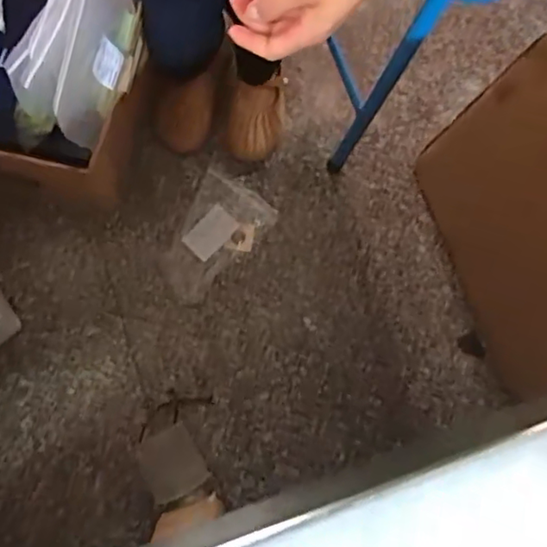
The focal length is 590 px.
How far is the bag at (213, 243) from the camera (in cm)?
91.3
